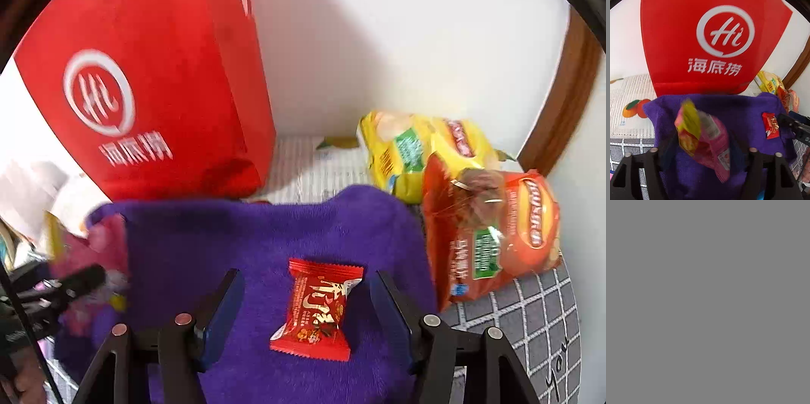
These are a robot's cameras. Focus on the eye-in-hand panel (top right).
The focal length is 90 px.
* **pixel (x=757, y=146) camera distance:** 17.9 centimeters
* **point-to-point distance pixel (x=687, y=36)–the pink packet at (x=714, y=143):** 12.9 centimeters
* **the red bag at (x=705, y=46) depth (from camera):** 11.8 centimeters
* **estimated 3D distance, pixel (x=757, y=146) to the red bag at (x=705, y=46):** 22.4 centimeters
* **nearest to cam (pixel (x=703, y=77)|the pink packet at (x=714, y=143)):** the pink packet at (x=714, y=143)
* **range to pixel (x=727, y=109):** 20.4 centimeters
